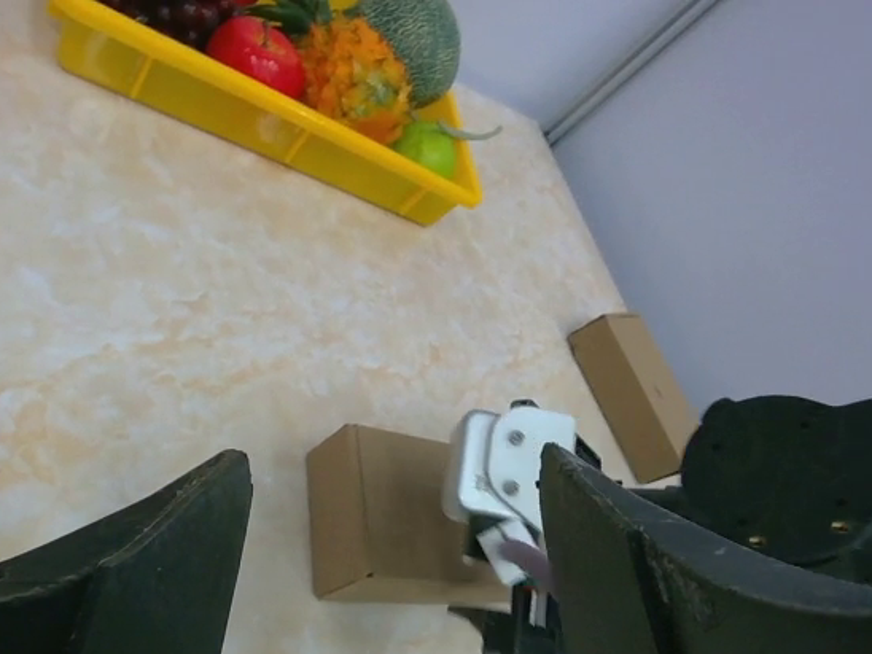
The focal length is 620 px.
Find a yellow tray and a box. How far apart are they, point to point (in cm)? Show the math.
Yellow tray: pixel (113, 51), depth ~ 40.5 cm
Box: pixel (637, 390), depth ~ 65.2 cm
Difference in the image plane ~ 49.7 cm
Depth difference = 65.2 - 40.5 = 24.7 cm
Distance = sqrt(difference in the image plane**2 + depth difference**2) = sqrt(49.7**2 + 24.7**2) = 55.5 cm
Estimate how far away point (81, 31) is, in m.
0.391
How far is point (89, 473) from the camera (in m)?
0.316
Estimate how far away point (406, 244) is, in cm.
58.7
